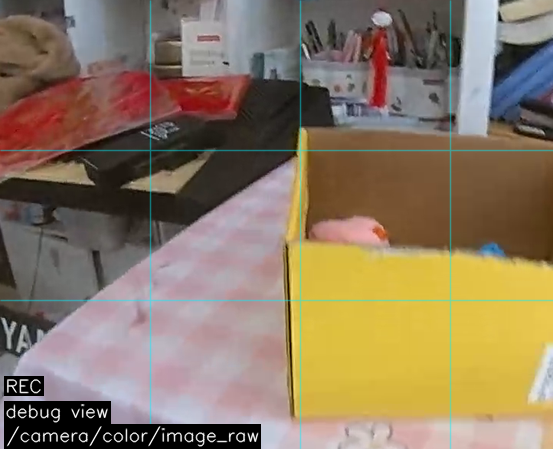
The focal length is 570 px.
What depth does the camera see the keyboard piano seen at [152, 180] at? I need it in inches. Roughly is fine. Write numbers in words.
twenty-seven inches
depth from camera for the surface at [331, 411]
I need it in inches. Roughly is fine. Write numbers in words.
thirteen inches
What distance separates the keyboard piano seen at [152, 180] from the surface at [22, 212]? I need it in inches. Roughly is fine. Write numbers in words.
thirty-four inches
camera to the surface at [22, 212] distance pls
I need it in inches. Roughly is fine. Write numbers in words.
fifty-four inches
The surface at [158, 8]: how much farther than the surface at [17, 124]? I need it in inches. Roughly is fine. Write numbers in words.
fifteen inches
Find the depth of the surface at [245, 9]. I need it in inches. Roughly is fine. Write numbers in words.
thirty-seven inches
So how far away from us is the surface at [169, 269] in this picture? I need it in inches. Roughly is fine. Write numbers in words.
twenty inches
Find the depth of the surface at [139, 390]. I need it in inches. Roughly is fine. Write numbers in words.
fourteen inches
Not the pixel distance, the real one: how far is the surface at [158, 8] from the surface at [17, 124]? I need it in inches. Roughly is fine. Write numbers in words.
twenty inches
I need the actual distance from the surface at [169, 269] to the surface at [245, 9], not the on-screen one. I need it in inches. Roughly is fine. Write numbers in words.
twenty-four inches
